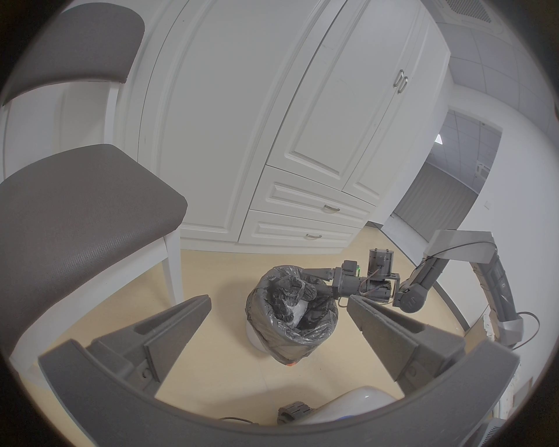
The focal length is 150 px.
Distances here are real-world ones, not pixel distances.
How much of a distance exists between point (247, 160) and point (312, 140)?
23.7 centimetres

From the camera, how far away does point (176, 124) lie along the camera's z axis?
0.315 metres

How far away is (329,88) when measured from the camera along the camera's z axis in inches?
14.68

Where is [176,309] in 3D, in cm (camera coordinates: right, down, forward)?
(-5.5, 4.6, 6.4)

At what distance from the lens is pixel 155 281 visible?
43.2 cm

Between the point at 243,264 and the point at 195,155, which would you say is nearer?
the point at 195,155

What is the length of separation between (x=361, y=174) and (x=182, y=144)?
743 mm

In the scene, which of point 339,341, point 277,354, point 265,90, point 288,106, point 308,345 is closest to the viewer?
point 308,345

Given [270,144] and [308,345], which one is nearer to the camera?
[308,345]

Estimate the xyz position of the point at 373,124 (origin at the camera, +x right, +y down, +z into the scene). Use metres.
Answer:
(0.401, -0.420, 0.504)

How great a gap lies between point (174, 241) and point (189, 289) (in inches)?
15.80

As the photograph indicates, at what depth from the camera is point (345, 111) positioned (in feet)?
1.444

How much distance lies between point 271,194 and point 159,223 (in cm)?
46.3

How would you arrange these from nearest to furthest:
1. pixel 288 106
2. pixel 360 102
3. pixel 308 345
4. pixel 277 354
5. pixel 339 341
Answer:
1. pixel 308 345
2. pixel 277 354
3. pixel 288 106
4. pixel 360 102
5. pixel 339 341

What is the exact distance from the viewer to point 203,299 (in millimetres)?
83

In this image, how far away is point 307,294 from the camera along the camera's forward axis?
0.406 m

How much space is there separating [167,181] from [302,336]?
56.9cm

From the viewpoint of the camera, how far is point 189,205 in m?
0.484

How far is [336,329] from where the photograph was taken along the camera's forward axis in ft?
1.863

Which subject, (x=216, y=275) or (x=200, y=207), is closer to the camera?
(x=200, y=207)

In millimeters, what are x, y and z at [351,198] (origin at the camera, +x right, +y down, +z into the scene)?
(376, -136, 737)

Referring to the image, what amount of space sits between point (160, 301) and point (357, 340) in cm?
83.0

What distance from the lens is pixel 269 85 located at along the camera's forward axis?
1.081 feet
